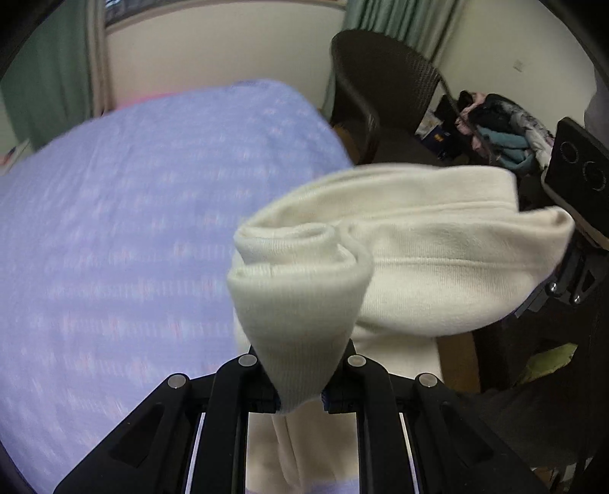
The surface at (174, 182) is how far from the camera in inches? Number only.
12.7
Distance of the surface at (207, 208) relative to the surface at (413, 133) in inches? Number only.
42.3
How far is the surface at (316, 103) from where the picture was taken in inches? Number only.
60.0
What is the distance between the camera and the surface at (207, 208) in inches? Number only.
12.2
depth of the surface at (413, 133)
[inches] Number only.
37.3
